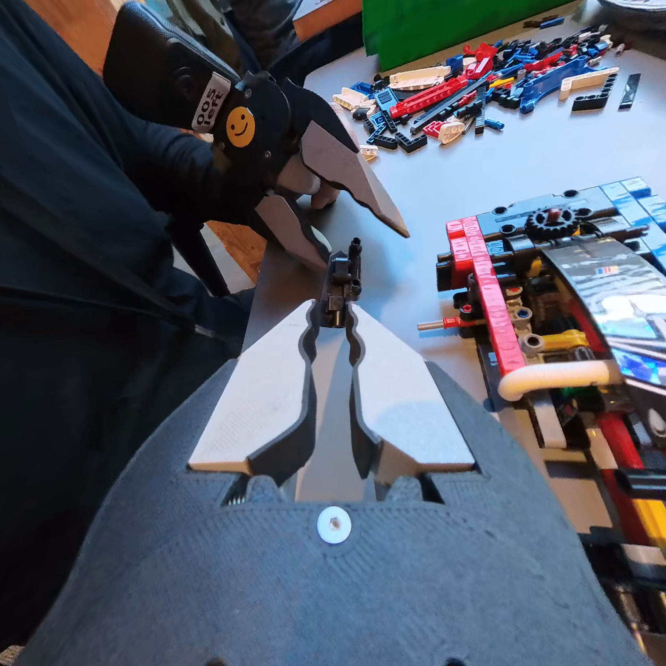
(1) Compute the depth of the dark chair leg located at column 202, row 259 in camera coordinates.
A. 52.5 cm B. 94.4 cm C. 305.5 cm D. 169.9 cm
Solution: A.
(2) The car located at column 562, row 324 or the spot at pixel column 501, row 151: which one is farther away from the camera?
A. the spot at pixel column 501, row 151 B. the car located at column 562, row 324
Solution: A.
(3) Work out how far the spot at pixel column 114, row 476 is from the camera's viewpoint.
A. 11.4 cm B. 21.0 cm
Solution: B.
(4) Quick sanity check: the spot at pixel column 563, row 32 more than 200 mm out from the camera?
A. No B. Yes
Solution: B.
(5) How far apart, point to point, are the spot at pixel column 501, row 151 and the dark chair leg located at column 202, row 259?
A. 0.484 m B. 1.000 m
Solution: A.
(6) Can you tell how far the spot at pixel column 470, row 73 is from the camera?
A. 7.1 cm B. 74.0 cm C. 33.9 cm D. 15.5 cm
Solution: C.
